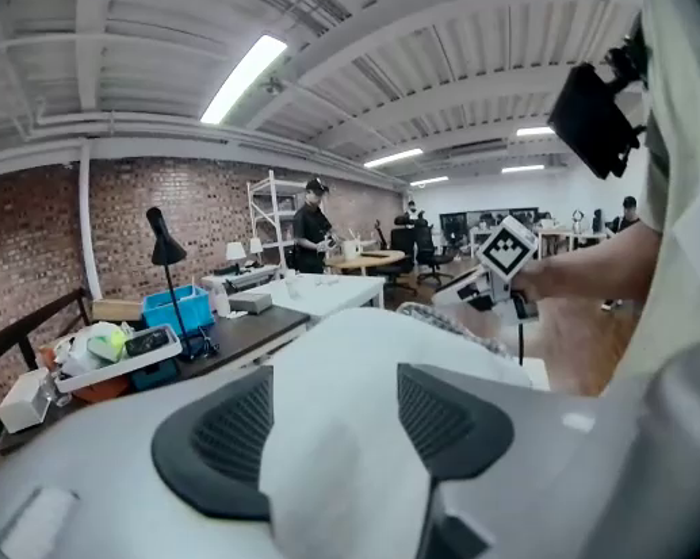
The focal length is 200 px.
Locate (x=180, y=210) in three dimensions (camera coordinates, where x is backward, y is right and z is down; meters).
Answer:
(-1.971, -2.085, -0.841)

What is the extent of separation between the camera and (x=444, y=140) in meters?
3.55

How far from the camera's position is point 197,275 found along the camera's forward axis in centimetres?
220.7

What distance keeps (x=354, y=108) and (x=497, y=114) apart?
2.75 metres

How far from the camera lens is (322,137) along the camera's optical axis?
3247mm

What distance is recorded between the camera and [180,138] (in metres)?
1.78

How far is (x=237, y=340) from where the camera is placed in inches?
26.34

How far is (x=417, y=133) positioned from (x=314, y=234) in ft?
11.69

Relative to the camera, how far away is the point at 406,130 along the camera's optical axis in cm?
345.4

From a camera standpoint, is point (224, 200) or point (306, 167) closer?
point (224, 200)

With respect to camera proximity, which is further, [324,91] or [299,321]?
[324,91]

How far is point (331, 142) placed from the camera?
3.23 meters

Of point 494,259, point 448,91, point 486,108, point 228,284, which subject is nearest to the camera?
point 494,259

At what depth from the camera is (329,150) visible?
3.93 meters

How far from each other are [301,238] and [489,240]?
1.73 metres

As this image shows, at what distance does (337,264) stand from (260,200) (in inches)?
71.49

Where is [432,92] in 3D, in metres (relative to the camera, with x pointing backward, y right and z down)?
(-2.133, 1.211, -2.574)

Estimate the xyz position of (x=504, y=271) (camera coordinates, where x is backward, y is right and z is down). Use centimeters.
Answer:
(-26.4, 22.5, -0.9)

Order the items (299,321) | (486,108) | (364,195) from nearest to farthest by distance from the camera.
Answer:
(299,321), (486,108), (364,195)

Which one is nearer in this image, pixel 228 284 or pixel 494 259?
pixel 494 259

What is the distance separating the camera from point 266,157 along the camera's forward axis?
2849 mm

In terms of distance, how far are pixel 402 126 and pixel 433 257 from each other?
2.53 metres

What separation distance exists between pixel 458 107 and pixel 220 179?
3960mm
